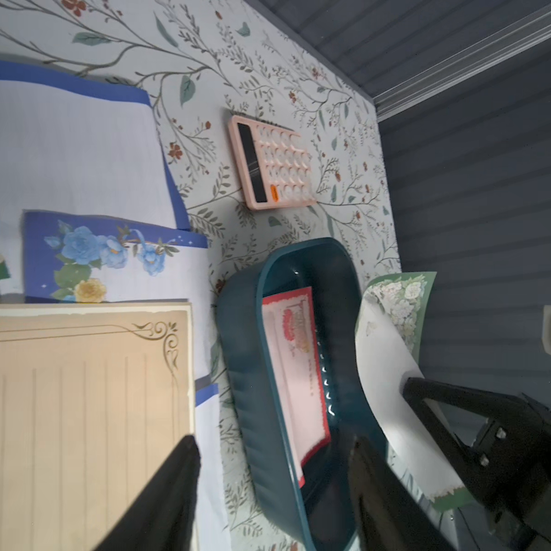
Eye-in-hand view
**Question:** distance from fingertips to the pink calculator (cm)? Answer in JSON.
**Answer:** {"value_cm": 29.1}

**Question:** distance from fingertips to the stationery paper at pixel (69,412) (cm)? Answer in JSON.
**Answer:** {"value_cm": 14.3}

